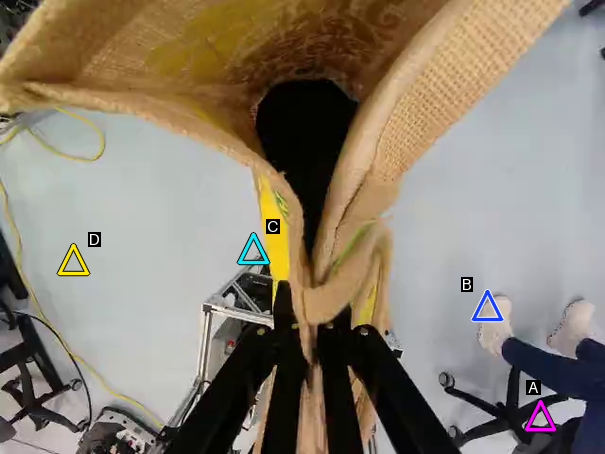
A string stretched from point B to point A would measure 77.1 cm.
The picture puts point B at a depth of 110.5 cm.
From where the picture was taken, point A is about 118.4 cm away.
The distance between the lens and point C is 116.4 cm.
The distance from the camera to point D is 126.4 cm.
